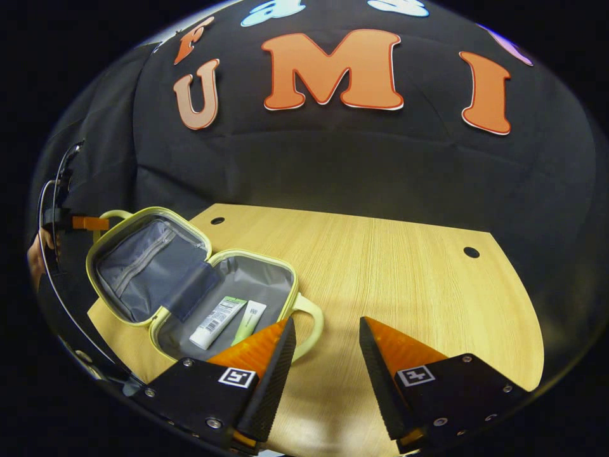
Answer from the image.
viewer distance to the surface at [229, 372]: 6.4 centimetres
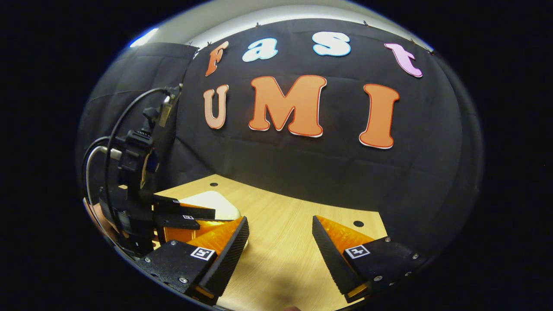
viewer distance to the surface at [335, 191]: 58.5 centimetres
